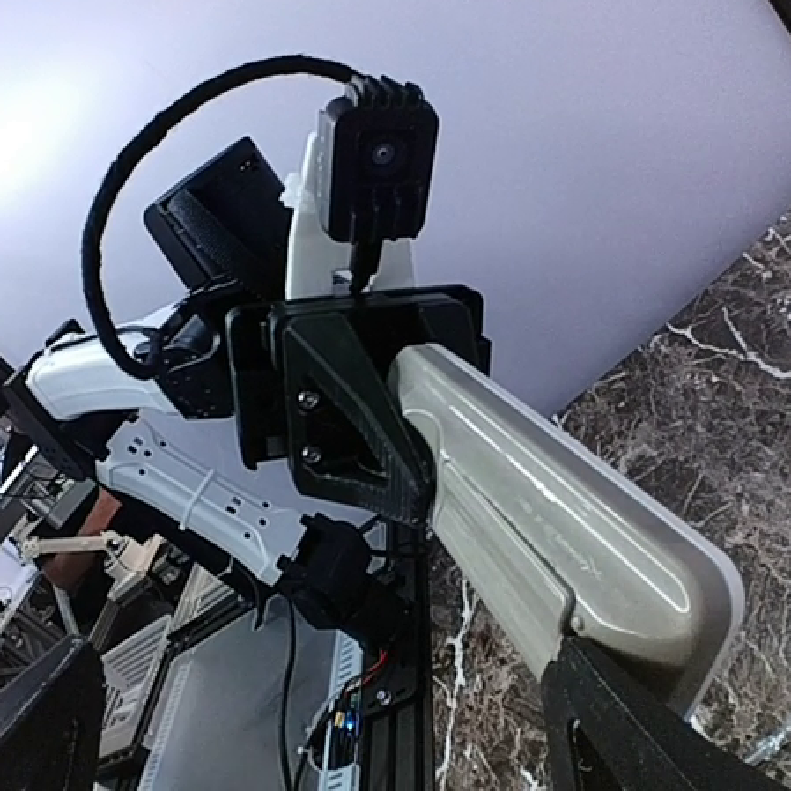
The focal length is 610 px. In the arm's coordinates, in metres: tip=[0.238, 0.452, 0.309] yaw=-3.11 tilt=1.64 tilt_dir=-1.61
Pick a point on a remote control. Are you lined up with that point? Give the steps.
Remote control: at (554, 510)
Going straight down, the gripper lands: below the picture
Error right in the picture ~ 0.045 m
Error up in the picture ~ 0.020 m
Picture right, in the arm's axes = (cos(yaw), sin(yaw)) = (cos(-3.11), sin(-3.11)) = (-1.000, -0.032)
Picture up, in the arm's axes = (-sin(yaw), cos(yaw)) = (0.032, -1.000)
Move = error right * picture right + error up * picture up = 0.045 * (-1.000, -0.032) + 0.020 * (0.032, -1.000) = (-0.044, -0.021) m
Target = tip + move = (0.238, 0.452) + (-0.044, -0.021) = (0.194, 0.431) m
Length of the move = sqrt((-0.044)**2 + (-0.021)**2) = 0.049 m
Lined up (within 0.02 m)? 0.049 >= 0.02, so no
